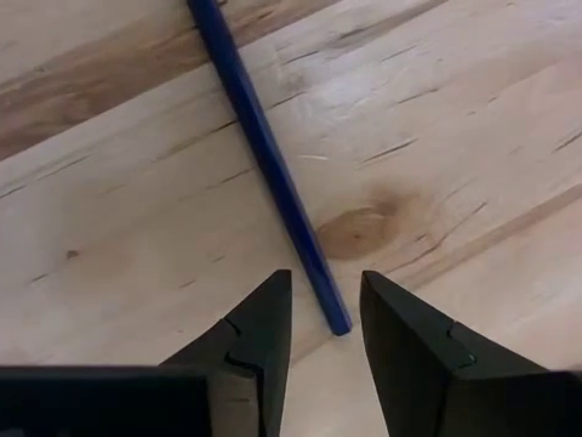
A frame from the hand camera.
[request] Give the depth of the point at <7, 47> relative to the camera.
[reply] 9.8 cm.
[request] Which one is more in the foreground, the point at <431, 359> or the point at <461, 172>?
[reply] That would be the point at <431, 359>.
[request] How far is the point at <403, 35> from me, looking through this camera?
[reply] Somewhere near 11.6 cm.
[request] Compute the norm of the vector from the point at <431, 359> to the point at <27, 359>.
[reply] I'd say 11.6 cm.
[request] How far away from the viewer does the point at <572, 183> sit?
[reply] I'd estimate 13.9 cm.
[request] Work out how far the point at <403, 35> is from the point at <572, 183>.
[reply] Just about 8.3 cm.
